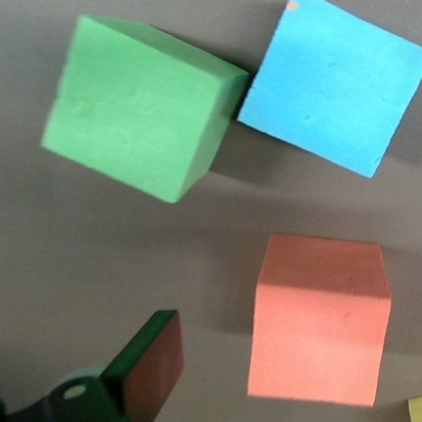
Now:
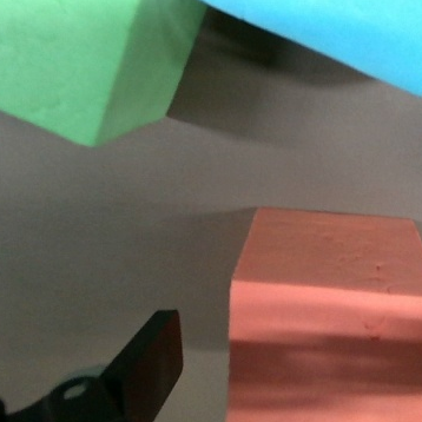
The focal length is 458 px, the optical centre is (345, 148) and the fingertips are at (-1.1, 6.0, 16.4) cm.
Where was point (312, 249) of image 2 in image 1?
[308, 264]
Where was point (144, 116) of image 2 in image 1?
[198, 175]
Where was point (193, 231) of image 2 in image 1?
[230, 247]
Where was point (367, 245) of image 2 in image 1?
[344, 262]
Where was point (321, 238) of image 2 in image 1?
[314, 257]
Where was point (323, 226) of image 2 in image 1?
[316, 248]
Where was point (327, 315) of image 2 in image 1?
[317, 308]
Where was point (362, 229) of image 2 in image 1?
[342, 251]
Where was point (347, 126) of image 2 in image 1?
[332, 180]
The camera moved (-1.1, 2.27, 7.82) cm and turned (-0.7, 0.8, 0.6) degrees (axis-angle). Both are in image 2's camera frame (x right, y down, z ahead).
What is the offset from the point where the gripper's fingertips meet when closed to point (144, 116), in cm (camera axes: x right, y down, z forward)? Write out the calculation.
Match in image 1: (198, 175)
Lens distortion: small
Corrected for the turn = (198, 175) rotated by (0.7, -0.8, -0.6) degrees = (191, 171)
Shift in y = 171 - 116 = 55 px
Pixels from centre = 171 - 148 = 23 px
Depth = (focal length · move down - pixels from centre · move ahead) / shift = (458 · 2.27 - 23 · 7.82) / 55 = (1039.66 - 179.86) / 55 = 859.8 / 55 = 15.6 cm
Right of the camera = (x - centre x) · depth / focal length = (144 - 345) · 15.6 / 458 = -6.8 cm
Down from the camera = (y - centre y) · depth / focal length = (116 - 148) · 15.6 / 458 = -1.1 cm
Offset = (right, down, depth) - fingertips = (-6.8, -1.1, 15.6) - (-1.1, 6.0, 16.4) = (-5.7, -7.1, -0.8) cm
Between the fingers? no
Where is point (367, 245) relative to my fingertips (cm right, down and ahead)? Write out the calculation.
Match in image 1: (344, 262)
Lens distortion: small
Corrected for the turn = (344, 262) rotated by (0.7, -0.8, -0.6) degrees = (339, 256)
Shift in x = 339 - 367 = -28 px
Pixels from centre = 339 - 345 = -6 px
Depth = (focal length · move right - pixels from centre · move ahead) / shift = (458 · (-1.1) - (-6) · 7.82) / (-28) = (-503.8 - (-46.92)) / (-28) = -456.88 / (-28) = 16.3 cm
Right of the camera = (x - centre x) · depth / focal length = (367 - 345) · 16.3 / 458 = 0.8 cm
Down from the camera = (y - centre y) · depth / focal length = (245 - 148) · 16.3 / 458 = 3.5 cm
Offset = (right, down, depth) - fingertips = (0.8, 3.5, 16.3) - (-1.1, 6.0, 16.4) = (1.9, -2.5, -0.1) cm
Between the fingers? no
